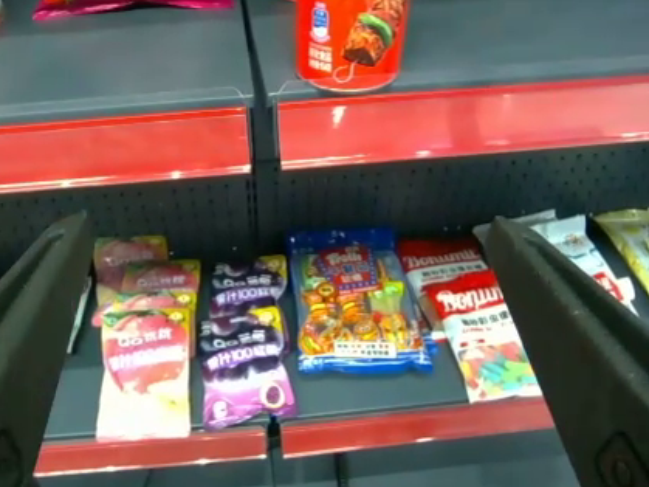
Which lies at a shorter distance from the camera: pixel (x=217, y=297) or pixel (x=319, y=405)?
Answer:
pixel (x=319, y=405)
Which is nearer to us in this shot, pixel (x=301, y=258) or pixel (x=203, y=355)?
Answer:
pixel (x=203, y=355)
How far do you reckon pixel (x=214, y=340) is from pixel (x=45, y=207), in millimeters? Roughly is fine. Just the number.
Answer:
303
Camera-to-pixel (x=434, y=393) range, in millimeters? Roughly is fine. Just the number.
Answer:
625
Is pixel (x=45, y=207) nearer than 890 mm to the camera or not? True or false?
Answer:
True
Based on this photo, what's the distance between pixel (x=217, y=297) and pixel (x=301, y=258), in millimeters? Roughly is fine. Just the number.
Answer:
132
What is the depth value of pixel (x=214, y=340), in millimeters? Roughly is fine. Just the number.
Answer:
645
